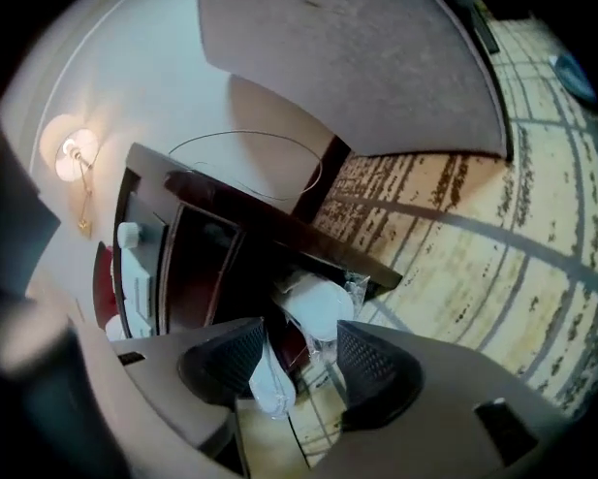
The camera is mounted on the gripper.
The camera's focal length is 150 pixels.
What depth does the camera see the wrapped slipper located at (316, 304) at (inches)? 7.4 in.
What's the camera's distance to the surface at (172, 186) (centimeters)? 11.1 cm.
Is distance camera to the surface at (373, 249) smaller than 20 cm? No.
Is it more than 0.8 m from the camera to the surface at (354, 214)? No.
